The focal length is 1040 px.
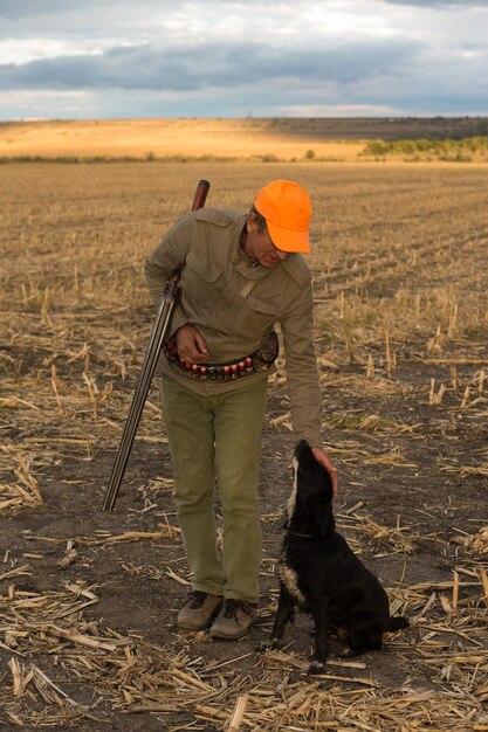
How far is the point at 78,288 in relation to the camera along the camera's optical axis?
15.0m

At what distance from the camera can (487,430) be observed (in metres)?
8.79

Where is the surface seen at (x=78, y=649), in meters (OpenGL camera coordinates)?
(-0.79, -1.36, -5.01)

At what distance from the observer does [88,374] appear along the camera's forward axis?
1026cm

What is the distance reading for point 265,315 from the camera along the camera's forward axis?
5.01 m

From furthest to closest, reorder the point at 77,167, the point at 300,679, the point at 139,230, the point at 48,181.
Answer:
1. the point at 77,167
2. the point at 48,181
3. the point at 139,230
4. the point at 300,679

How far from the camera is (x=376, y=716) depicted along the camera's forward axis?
14.5ft

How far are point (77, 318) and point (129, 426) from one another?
768 cm

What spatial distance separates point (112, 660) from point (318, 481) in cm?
129

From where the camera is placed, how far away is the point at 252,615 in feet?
17.4

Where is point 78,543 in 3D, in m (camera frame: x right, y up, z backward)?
(-1.00, -1.08, -6.35)

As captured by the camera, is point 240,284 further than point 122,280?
No

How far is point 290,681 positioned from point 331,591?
17.8 inches

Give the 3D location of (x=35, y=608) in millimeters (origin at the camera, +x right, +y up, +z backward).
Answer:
(-1088, -1268, -5445)

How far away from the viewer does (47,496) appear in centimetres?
713

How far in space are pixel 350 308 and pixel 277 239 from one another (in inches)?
366

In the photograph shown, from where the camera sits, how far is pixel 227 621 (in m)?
5.26

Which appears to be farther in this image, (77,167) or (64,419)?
(77,167)

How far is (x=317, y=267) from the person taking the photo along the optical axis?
1795cm

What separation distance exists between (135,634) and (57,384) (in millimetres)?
4877

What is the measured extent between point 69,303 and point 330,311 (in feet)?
11.4

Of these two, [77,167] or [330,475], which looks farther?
[77,167]

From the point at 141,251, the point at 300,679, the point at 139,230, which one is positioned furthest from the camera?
the point at 139,230
